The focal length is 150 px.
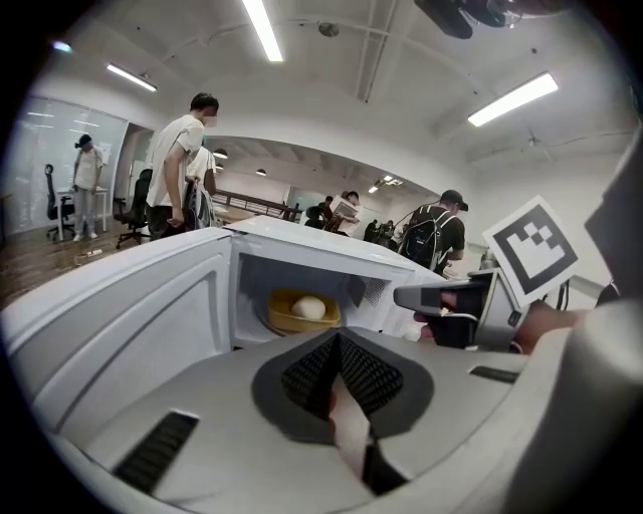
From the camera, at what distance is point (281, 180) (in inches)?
161.53

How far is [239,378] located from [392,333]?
326 millimetres

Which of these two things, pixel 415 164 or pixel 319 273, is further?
pixel 415 164

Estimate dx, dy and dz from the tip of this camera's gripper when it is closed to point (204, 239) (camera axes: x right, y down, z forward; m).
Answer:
(-0.126, -0.068, 0.011)

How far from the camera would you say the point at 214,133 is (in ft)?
6.25

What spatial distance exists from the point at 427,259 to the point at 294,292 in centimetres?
97.1

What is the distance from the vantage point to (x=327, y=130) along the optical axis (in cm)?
198.9

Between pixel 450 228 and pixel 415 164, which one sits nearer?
pixel 450 228

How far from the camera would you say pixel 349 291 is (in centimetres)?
44.2

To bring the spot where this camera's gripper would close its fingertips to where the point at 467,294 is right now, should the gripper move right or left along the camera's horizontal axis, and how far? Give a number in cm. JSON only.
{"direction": "right", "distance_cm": 11.0}

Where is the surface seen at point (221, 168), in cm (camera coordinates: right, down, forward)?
(-329.5, -267.0, 373.3)

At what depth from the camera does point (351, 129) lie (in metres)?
1.98

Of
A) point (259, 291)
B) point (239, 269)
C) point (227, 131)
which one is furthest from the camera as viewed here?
point (227, 131)

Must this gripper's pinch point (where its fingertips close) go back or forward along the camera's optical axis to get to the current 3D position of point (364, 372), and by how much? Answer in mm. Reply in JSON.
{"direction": "back", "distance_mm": 37}

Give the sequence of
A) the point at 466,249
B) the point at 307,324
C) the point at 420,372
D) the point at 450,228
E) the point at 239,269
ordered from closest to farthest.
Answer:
the point at 420,372 → the point at 239,269 → the point at 307,324 → the point at 450,228 → the point at 466,249

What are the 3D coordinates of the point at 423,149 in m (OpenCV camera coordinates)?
(1.640, -1.830, 2.057)

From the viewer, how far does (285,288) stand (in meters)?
0.37

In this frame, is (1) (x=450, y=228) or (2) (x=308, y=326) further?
(1) (x=450, y=228)

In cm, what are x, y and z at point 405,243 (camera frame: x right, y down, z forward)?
(58.9, -8.5, 109.1)

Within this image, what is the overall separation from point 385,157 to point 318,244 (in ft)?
8.57

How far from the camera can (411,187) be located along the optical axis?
8.010 ft

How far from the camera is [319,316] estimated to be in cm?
33.4

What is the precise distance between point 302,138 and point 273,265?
2.45m

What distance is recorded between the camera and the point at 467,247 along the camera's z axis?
2312 millimetres

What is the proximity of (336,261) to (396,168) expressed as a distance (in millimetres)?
2634

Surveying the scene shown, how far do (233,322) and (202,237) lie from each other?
0.18 m

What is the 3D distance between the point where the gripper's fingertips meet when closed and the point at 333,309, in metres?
0.27
